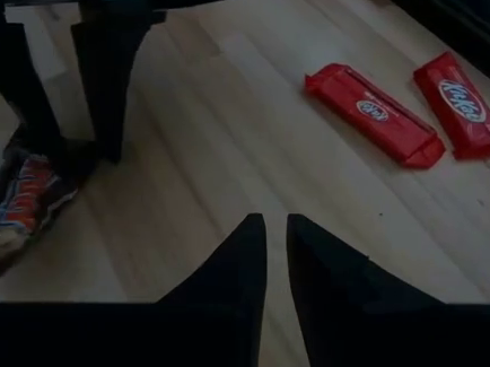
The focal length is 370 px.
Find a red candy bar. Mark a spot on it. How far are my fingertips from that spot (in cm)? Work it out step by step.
Where the fingertips would meet: pixel (279, 229), depth ≈ 10.9 cm
Red candy bar: pixel (480, 139), depth ≈ 21.5 cm
Forward = object depth - fingertip depth = 21.5 - 10.9 = 10.6 cm
Right of the fingertips ≈ 12.9 cm
Down from the fingertips ≈ -3.4 cm
Distance = sqrt(forward^2 + right^2 + down^2) = sqrt(10.6^2 + 12.9^2 + (-3.4)^2) = 17.0 cm
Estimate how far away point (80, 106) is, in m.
0.217
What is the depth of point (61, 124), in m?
0.209
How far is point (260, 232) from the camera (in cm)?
9.1
